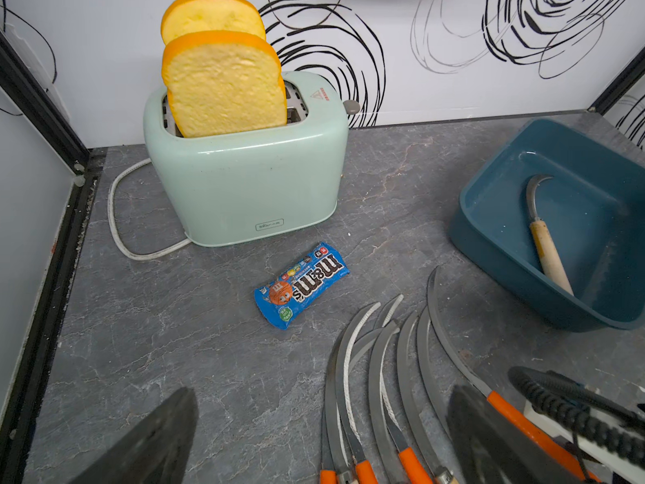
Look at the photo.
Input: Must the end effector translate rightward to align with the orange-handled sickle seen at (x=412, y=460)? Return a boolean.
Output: true
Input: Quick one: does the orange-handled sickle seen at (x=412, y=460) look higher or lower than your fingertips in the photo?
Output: lower
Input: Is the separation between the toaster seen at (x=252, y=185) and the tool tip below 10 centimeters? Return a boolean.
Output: false
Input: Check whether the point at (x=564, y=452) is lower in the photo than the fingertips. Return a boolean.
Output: true
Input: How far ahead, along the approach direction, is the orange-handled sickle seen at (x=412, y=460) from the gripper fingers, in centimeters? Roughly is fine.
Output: 9 centimeters
